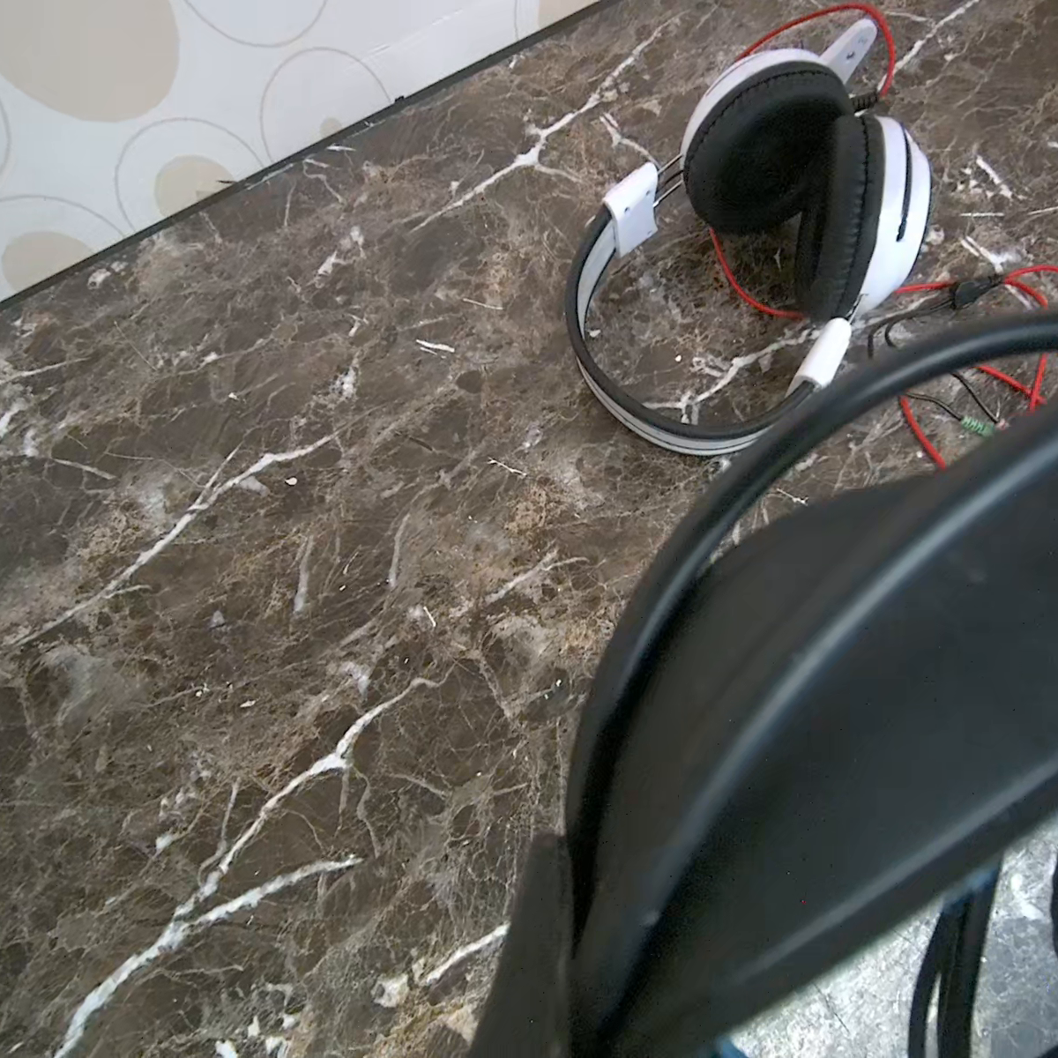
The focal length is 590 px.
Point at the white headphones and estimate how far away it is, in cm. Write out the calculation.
Pixel: (786, 152)
Edge pixels: (679, 156), (851, 321)
Size in pixels = √((851 − 679)² + (321 − 156)²) = 238 px
Physical size ≈ 13.9 cm
Distance = focal length × physical size / size in pixels = 590 × 13.9 / 238 = 34.5 cm
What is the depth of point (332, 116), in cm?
46.5
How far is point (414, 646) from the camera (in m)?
0.325
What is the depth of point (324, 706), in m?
0.316
